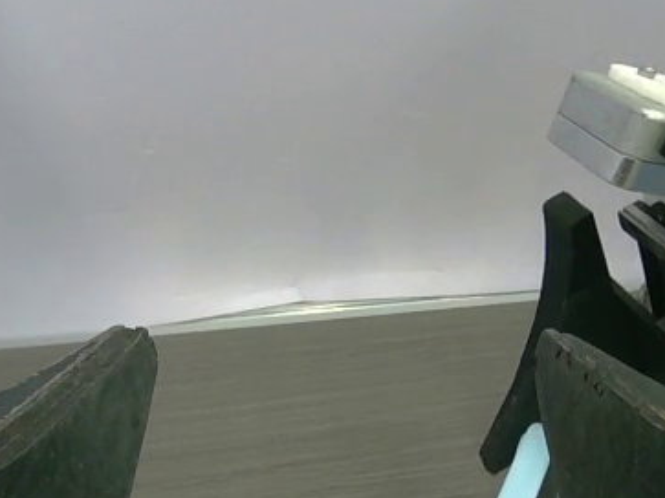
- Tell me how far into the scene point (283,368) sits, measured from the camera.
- approx. 26.5 inches
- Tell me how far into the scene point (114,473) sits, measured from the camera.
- approx. 5.0 inches
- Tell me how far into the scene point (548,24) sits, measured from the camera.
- approx. 25.5 inches
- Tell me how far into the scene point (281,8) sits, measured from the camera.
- approx. 24.1 inches
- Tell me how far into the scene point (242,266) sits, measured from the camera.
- approx. 29.3 inches
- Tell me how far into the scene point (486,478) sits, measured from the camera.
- approx. 21.9 inches
